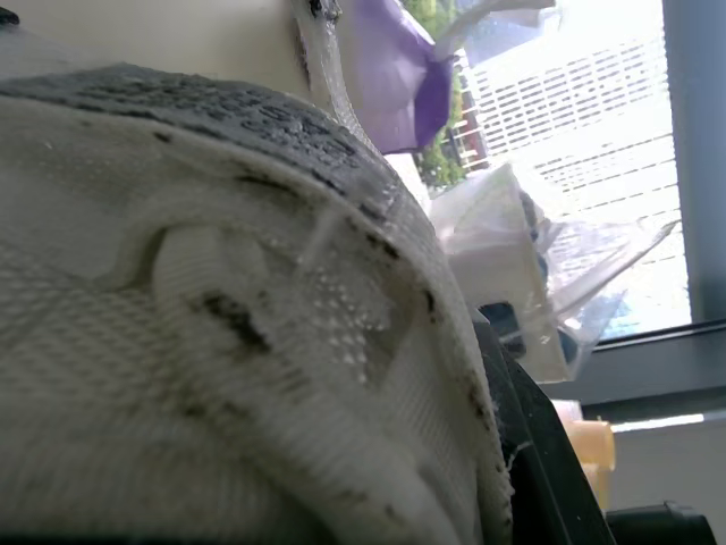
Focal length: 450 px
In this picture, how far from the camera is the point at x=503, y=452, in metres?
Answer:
0.061 metres.
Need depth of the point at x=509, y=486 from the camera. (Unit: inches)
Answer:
2.3 inches.
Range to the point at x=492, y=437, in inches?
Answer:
2.3 inches.
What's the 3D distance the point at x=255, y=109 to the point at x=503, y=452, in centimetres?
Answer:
5.7 centimetres.
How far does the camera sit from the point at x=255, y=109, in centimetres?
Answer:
5.9 centimetres.
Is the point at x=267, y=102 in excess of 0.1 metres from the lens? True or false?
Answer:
False.
